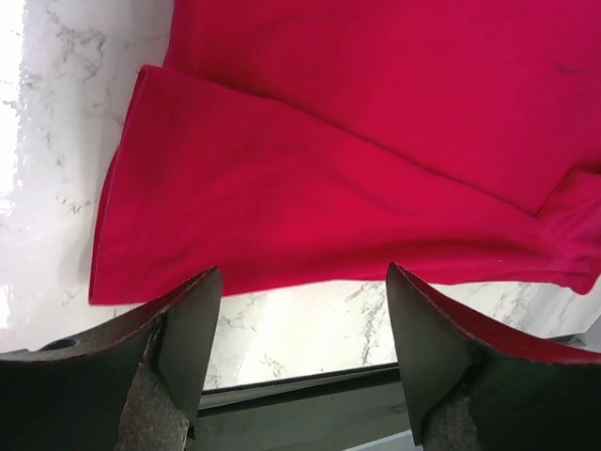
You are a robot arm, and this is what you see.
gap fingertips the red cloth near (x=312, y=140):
9.4 cm.
